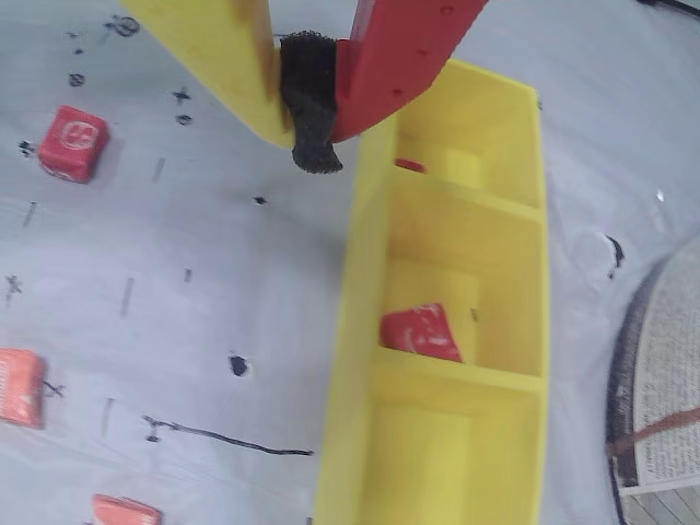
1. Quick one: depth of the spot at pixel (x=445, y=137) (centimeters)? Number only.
24.6
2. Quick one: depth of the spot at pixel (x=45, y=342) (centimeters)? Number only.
16.5
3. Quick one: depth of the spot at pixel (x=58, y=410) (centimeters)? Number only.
16.0
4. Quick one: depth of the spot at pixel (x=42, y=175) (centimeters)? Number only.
18.2
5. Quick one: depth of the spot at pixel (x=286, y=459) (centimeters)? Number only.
18.0
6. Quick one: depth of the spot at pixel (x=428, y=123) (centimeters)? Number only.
23.8
